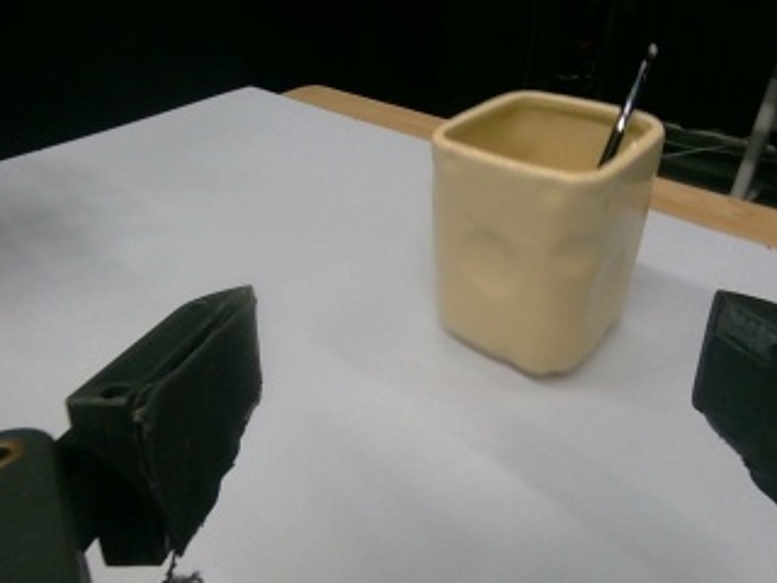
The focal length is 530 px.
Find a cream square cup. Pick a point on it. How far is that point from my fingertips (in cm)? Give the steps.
Where the fingertips would meet: pixel (465, 321), depth ≈ 11.2 cm
Cream square cup: pixel (537, 212), depth ≈ 20.2 cm
Forward = object depth - fingertip depth = 20.2 - 11.2 = 9.0 cm
Right of the fingertips ≈ 3.5 cm
Down from the fingertips ≈ -3.6 cm
Distance = √(forward² + right² + down²) = √(9.0² + 3.5² + (-3.6)²) = 10.3 cm
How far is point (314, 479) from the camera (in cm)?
22.2
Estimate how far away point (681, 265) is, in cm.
33.1
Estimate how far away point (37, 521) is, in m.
0.05
